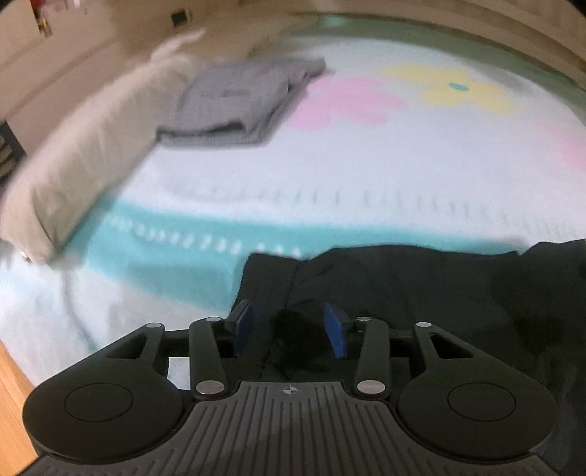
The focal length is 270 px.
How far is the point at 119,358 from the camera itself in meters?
0.072

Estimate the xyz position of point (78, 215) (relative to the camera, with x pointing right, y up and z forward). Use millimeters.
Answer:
(-276, 41, 278)

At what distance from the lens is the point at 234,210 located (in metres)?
0.275

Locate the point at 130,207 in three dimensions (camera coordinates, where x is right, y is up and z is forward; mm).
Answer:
(-199, 49, 298)

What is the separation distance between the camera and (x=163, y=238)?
263 millimetres

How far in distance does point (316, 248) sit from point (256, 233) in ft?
0.191

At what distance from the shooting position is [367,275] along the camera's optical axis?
16.9 centimetres

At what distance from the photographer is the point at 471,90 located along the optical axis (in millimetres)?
426

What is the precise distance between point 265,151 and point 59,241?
29.4cm

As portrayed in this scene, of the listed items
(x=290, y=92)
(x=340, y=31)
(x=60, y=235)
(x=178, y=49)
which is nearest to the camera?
(x=60, y=235)

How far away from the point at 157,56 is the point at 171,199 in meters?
0.517

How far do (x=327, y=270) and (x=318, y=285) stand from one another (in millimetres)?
14

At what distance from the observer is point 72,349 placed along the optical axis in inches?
7.66

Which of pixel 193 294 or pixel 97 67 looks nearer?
pixel 193 294

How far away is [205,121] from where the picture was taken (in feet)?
1.129

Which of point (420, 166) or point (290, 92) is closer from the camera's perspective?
point (420, 166)

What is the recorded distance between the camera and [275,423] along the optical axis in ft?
0.168

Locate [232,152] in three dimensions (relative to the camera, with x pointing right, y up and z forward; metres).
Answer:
(-0.076, 0.124, 0.338)

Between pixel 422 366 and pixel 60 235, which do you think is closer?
pixel 422 366

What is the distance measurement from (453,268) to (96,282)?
1.089ft

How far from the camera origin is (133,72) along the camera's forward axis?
38.3 cm

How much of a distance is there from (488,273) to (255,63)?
0.522 meters

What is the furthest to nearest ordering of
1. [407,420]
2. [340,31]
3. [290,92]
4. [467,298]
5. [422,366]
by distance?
1. [340,31]
2. [290,92]
3. [467,298]
4. [422,366]
5. [407,420]
